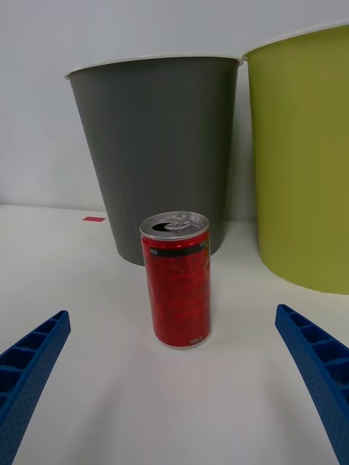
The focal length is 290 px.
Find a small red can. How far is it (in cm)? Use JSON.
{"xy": [177, 288], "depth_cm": 20.9}
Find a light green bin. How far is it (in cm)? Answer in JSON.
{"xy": [302, 160], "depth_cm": 25.0}
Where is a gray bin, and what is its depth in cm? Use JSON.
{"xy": [157, 152], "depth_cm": 29.2}
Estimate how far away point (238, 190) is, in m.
0.468
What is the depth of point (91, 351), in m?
0.246
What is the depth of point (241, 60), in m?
0.305
